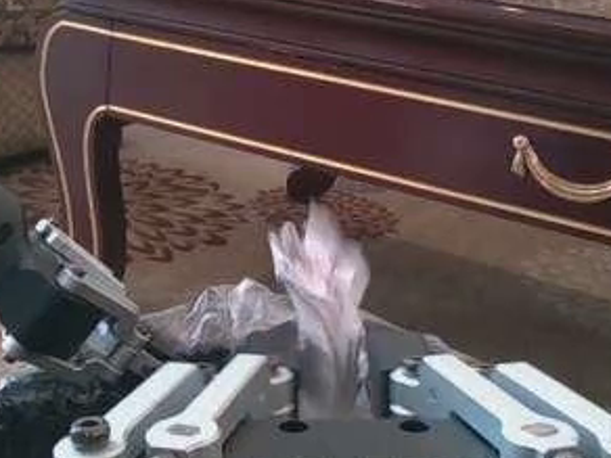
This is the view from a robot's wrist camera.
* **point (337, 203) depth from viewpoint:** 68.5 in
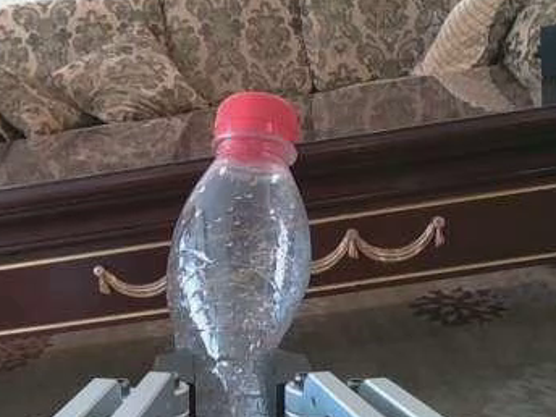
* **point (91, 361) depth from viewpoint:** 55.8 in
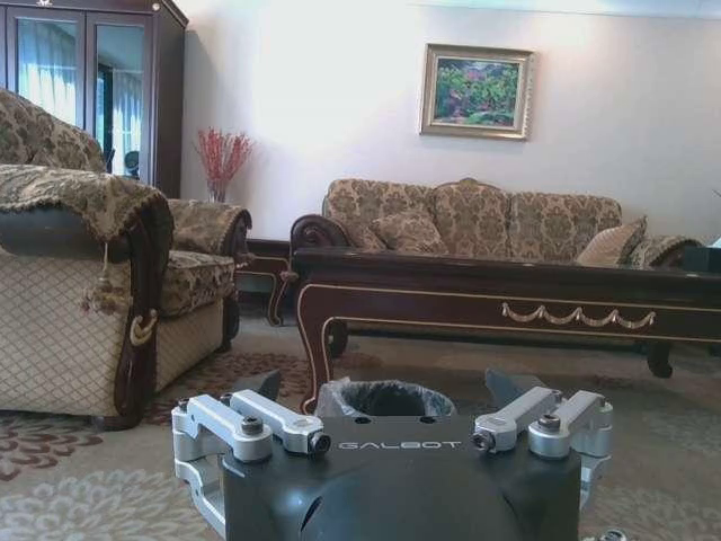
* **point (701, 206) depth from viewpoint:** 131.2 in
